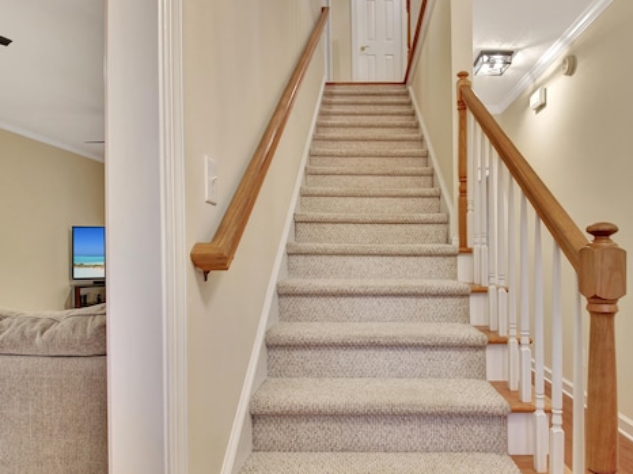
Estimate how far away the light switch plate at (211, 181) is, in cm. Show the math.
Edges: (210, 157), (211, 205)
Physical span ≈ 12.7 cm
Span in pixels = √((211 − 210)² + (205 − 157)²) = 48 px
Focal length ≈ 400 px
Depth = focal length × physical span / span in pixels = 400 × 12.7 / 48 = 105.8 cm
